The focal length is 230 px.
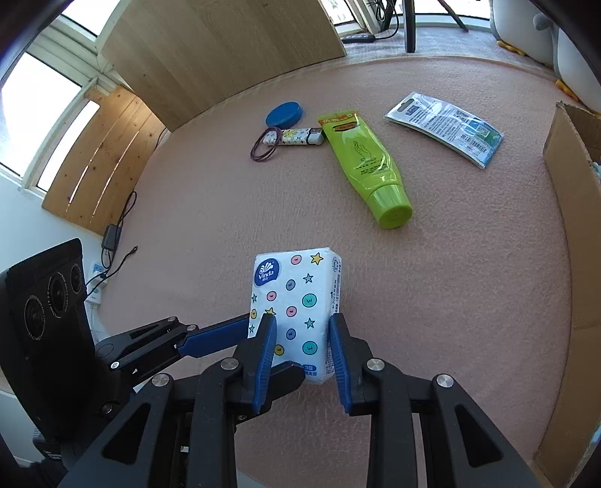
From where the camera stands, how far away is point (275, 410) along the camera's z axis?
0.156 meters

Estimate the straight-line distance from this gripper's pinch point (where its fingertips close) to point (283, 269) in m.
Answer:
0.034

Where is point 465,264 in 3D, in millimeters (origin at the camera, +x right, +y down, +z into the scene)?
(109, 3, 127)

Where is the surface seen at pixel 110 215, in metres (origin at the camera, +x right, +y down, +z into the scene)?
(-0.556, -0.132, 0.496)

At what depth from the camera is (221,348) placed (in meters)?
0.141

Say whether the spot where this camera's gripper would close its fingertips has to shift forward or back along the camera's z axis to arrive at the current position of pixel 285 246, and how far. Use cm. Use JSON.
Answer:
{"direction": "forward", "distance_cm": 7.1}

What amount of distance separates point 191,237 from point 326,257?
0.727 ft

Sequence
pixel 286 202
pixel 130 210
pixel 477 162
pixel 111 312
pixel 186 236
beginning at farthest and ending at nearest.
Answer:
pixel 130 210, pixel 111 312, pixel 186 236, pixel 286 202, pixel 477 162

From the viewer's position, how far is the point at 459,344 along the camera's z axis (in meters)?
0.114

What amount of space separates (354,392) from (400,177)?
0.149 m

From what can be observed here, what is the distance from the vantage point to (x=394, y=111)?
183mm

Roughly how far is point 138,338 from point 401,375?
160mm

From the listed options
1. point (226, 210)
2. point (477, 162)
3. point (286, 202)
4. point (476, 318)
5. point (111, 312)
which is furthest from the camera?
point (111, 312)

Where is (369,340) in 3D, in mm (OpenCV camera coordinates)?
(45, 53, 144)

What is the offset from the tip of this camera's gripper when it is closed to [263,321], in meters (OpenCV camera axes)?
(-0.020, -0.006, -0.017)

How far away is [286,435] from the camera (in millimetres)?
145

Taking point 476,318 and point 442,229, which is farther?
point 442,229

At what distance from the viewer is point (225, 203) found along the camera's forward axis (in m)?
0.265

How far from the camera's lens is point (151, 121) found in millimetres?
545

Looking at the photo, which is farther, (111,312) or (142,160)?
(142,160)

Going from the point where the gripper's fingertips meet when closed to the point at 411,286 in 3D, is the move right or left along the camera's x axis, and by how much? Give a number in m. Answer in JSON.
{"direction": "right", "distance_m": 0.072}

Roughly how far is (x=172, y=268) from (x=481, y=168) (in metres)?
0.364

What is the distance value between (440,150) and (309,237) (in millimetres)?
139

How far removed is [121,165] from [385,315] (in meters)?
0.772

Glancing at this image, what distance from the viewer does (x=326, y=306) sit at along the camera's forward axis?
120mm

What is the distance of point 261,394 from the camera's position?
2.84 inches

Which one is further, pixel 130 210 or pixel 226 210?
pixel 130 210
